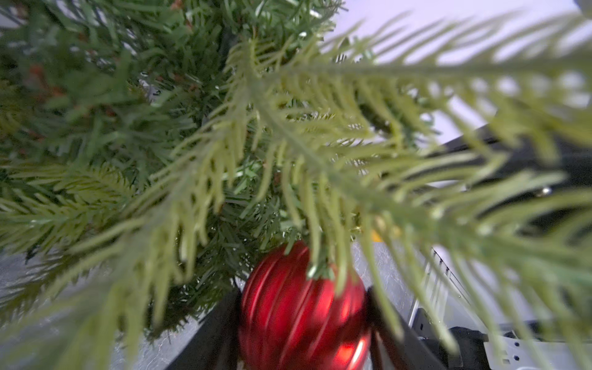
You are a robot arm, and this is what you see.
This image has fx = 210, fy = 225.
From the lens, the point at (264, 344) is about 2.5 inches away.
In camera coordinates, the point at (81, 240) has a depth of 4.1 inches.
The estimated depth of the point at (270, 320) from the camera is 2.6 inches.
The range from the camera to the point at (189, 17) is 3.1 inches.
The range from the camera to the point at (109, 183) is 4.4 inches.
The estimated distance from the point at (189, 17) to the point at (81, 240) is 4.4 inches.
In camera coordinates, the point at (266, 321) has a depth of 2.6 inches.
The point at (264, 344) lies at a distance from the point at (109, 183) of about 4.4 inches.
